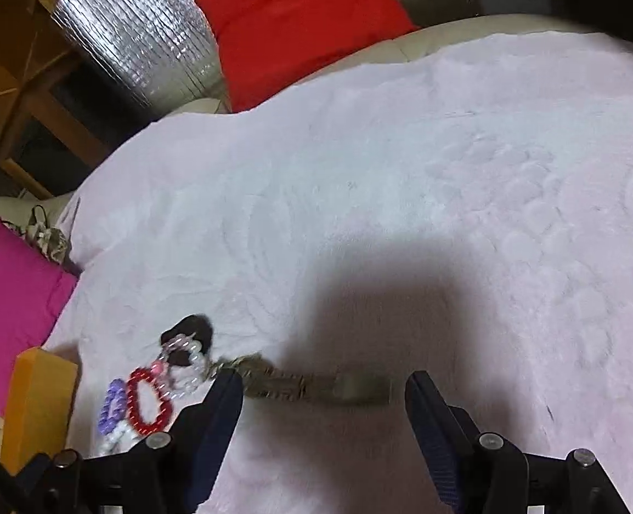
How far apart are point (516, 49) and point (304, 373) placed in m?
0.352

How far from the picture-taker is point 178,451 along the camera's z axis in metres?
0.069

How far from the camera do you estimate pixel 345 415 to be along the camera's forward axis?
0.149 meters

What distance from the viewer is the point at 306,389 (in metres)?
0.167

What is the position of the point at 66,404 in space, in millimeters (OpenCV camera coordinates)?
(-302, 168, 293)

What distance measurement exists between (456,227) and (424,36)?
16.15 inches

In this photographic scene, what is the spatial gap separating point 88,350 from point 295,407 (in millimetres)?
335

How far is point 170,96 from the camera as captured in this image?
2.917 feet

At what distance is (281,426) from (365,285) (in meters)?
0.090

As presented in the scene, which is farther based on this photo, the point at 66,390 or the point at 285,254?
the point at 66,390

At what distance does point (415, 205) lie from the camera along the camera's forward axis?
0.659 feet

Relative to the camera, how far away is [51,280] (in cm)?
53.6

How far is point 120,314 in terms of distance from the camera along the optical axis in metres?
0.335

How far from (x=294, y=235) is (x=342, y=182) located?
53 mm

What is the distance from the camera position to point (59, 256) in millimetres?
601

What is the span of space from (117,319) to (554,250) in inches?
16.01

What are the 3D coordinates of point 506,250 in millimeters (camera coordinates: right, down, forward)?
(98, -5, 156)

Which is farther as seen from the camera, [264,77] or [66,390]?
[264,77]

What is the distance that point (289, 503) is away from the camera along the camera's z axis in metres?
0.133

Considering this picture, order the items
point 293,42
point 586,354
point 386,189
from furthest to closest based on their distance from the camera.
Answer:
1. point 293,42
2. point 386,189
3. point 586,354

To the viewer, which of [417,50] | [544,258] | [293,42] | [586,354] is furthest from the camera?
[293,42]

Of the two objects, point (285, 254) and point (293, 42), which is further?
point (293, 42)

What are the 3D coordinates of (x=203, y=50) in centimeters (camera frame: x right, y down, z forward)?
(-31.1, -57.9, 77.2)
